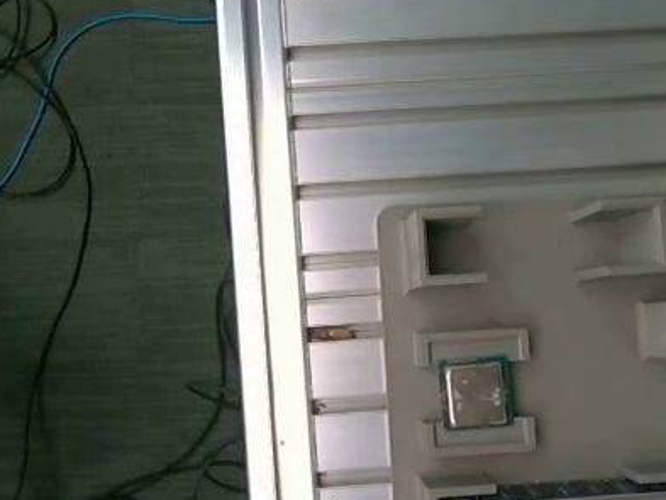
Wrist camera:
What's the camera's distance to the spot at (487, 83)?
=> 39.0 centimeters
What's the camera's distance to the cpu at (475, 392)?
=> 35.1 centimeters
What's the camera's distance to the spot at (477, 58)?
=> 39.1 centimeters
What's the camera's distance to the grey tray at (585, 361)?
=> 36.8 centimeters
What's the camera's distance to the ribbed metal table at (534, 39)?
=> 39.4 centimeters
